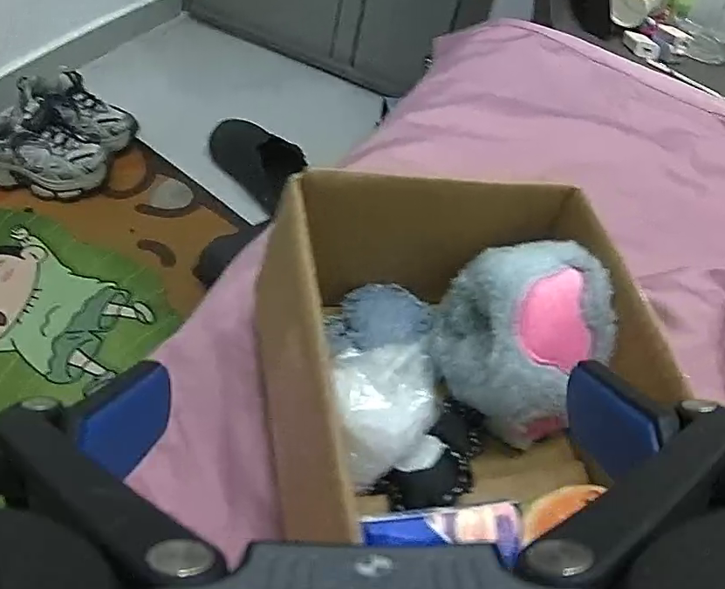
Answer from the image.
* **the cardboard box at (292, 331) depth estimate:** 27.0 cm
* **the green cartoon mat at (13, 313) depth estimate:** 86.2 cm
* **the grey-and-pink plush at (532, 322) depth estimate:** 28.9 cm
* **the black slipper at (257, 156) depth estimate:** 109.3 cm
* **the spot at pixel (153, 250) depth estimate:** 100.4 cm
